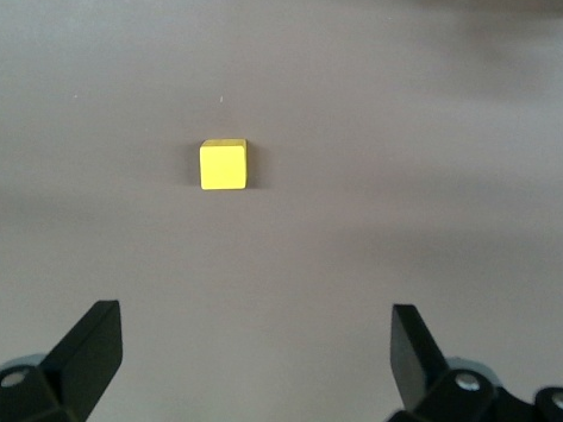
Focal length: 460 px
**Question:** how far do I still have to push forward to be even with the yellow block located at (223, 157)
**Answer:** 35.3cm ahead.

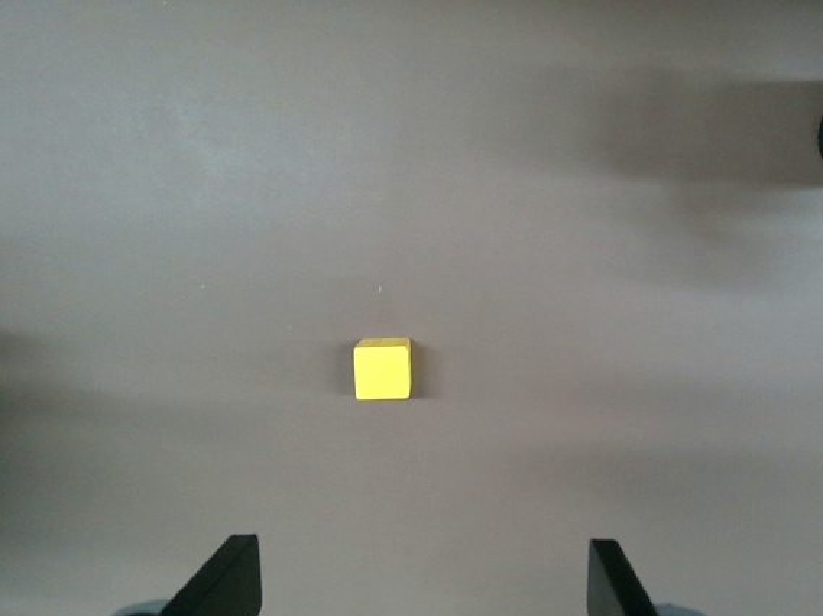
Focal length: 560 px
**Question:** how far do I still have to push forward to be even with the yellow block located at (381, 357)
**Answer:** 35.3cm ahead.

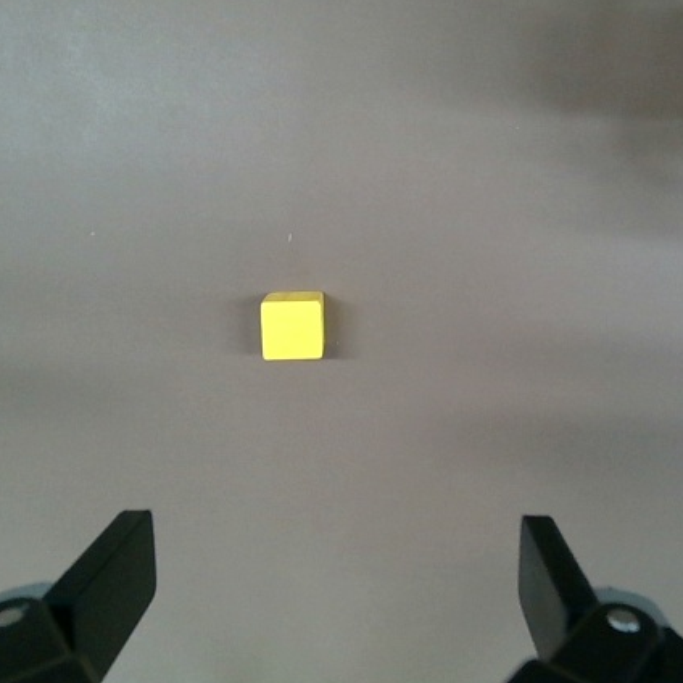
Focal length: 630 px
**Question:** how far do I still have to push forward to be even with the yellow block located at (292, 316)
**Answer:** 35.3cm ahead.

